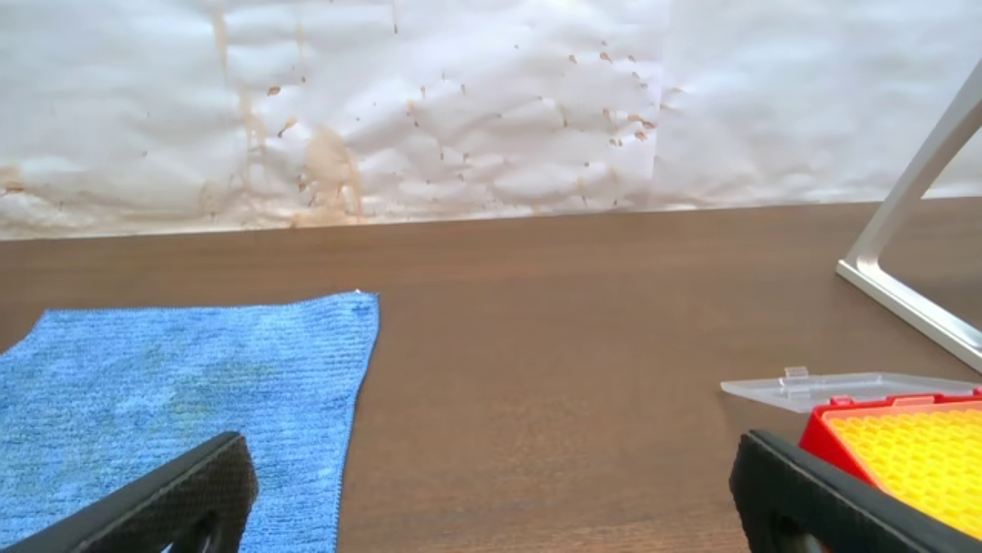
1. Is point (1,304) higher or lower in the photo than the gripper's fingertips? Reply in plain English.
In the photo, point (1,304) appears higher than the gripper's fingertips.
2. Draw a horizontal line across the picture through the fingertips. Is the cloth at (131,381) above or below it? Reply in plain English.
The cloth at (131,381) appears above the fingertips in the picture.
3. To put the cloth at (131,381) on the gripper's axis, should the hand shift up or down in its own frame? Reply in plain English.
To aim directly at the cloth at (131,381), the end effector must shift, in its own frame, down.
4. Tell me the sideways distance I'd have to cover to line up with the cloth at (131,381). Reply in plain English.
The arm's lateral step to align the jaws with the cloth at (131,381) is 273 millimetres to the left.
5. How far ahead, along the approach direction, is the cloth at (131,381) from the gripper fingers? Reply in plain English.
The remaining forward travel before the fingers are even with the cloth at (131,381) is 205 millimetres.
